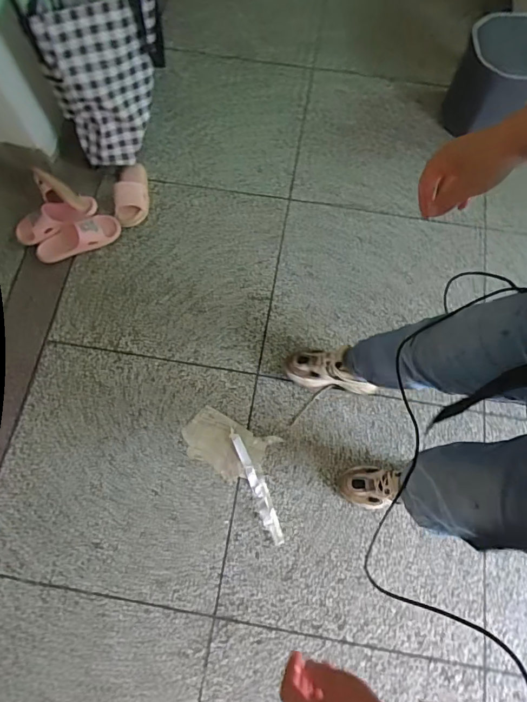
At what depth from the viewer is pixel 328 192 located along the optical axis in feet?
4.50

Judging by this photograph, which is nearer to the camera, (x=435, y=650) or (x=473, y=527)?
(x=473, y=527)

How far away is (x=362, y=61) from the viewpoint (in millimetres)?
1502

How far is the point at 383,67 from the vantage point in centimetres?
150.3

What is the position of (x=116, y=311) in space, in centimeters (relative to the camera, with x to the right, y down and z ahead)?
(-43.4, -11.5, 125.9)

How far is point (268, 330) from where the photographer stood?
1231mm

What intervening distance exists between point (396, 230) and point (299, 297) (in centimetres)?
38.6

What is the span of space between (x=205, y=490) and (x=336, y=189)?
997mm

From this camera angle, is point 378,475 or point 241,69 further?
point 241,69

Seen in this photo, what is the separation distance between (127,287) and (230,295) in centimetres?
31.0

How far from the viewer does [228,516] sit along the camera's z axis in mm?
1077

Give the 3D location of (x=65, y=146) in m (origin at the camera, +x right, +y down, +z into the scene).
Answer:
(-0.622, -0.643, 1.343)

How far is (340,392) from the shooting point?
1.17 meters

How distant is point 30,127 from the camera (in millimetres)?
1253

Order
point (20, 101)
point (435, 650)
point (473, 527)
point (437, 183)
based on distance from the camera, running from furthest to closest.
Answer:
point (20, 101) → point (435, 650) → point (473, 527) → point (437, 183)

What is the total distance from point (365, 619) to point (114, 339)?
38.14 inches

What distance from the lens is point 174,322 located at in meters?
1.25

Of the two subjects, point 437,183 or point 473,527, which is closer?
point 437,183

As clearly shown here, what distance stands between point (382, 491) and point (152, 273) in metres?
0.89

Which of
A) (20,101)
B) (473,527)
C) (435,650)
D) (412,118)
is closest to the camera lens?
(473,527)

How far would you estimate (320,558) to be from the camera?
1.05 metres

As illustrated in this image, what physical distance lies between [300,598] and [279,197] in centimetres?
113.9

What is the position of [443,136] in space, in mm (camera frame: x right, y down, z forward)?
(599, -714, 1425)
